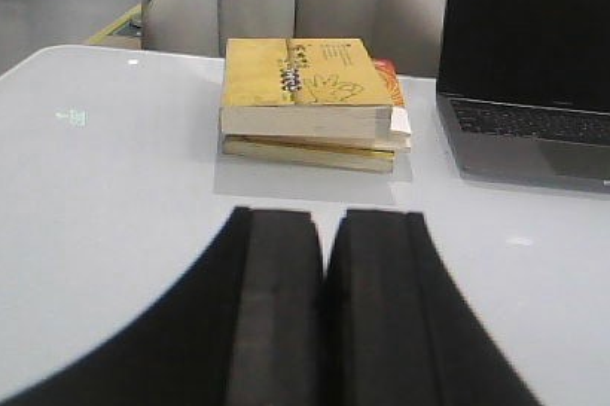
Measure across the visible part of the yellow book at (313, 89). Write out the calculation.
Actual size ≈ 14.0 cm
Edge pixels: (223, 89), (386, 89)
Apparent size = 386 - 223 = 163 px
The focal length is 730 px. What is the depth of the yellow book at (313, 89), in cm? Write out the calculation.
Depth = focal length * actual size / apparent size = 730 * 14.0 / 163 = 62.7 cm
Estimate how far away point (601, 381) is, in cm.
41.0
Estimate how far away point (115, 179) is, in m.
0.58
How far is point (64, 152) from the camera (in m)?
0.62
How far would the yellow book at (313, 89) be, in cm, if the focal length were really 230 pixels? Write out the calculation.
Depth = focal length * actual size / apparent size = 230 * 14.0 / 163 = 19.8 cm
